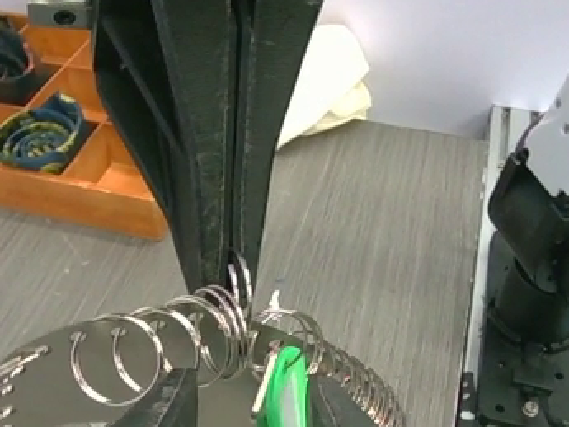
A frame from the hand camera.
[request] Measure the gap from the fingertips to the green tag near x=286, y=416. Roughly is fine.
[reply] 2 cm
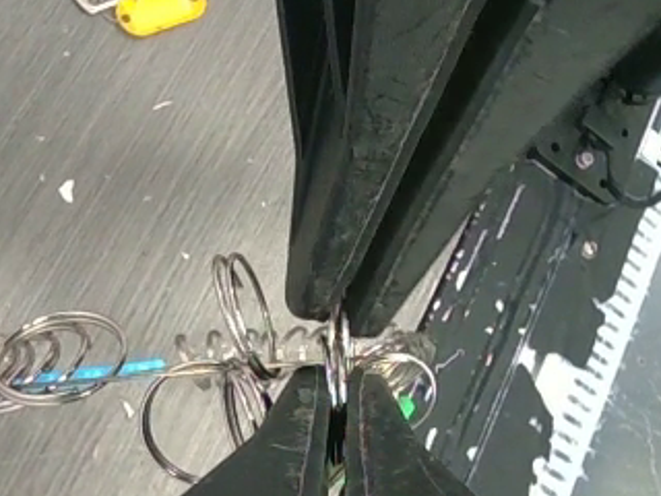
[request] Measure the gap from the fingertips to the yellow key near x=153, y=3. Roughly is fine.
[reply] 32 cm
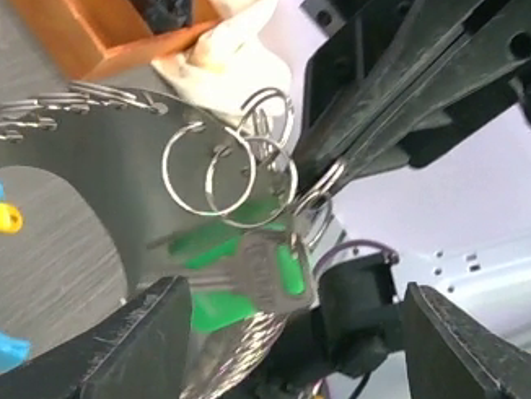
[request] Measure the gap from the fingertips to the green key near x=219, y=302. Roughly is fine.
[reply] 4 cm
